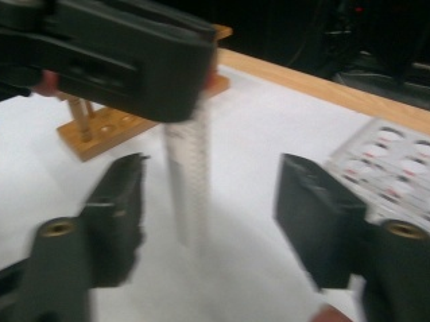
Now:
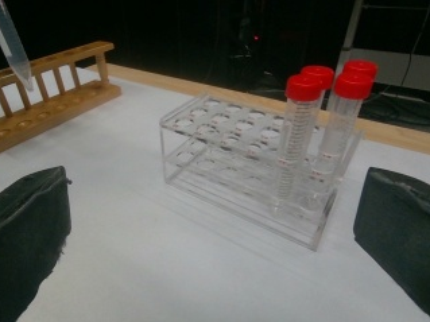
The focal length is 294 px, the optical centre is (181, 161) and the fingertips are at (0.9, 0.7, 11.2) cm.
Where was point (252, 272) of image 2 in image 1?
out of view
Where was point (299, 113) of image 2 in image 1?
out of view
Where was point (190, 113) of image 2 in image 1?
[364, 149]
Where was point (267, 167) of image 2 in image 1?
out of view
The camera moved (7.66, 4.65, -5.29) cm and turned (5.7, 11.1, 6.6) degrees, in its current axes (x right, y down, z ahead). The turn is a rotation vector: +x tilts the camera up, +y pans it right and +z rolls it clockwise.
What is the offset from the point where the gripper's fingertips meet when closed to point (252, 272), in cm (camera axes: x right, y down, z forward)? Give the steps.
Same point in image 1: out of view, so can't triangulate
Estimated depth ≈ 21.7 cm
Right of the camera = (x − centre x) × depth / focal length = (252 − 181) × 21.7 / 294 = 5.2 cm
Down from the camera = (y − centre y) × depth / focal length = (272 − 161) × 21.7 / 294 = 8.2 cm
From the fingertips = (right, down, depth) − fingertips = (5.2, 8.2, 21.7) − (0.9, 0.7, 11.2) = (4.3, 7.5, 10.5) cm
Would the fingertips close on that exact spot? no
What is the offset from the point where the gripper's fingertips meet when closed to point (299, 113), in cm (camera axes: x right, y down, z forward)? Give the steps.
Same point in image 1: out of view, so can't triangulate
Estimated depth ≈ 18.9 cm
Right of the camera = (x − centre x) × depth / focal length = (299 − 181) × 18.9 / 294 = 7.6 cm
Down from the camera = (y − centre y) × depth / focal length = (113 − 161) × 18.9 / 294 = -3.1 cm
From the fingertips = (right, down, depth) − fingertips = (7.6, -3.1, 18.9) − (0.9, 0.7, 11.2) = (6.7, -3.8, 7.7) cm
Would the fingertips close on that exact spot? no
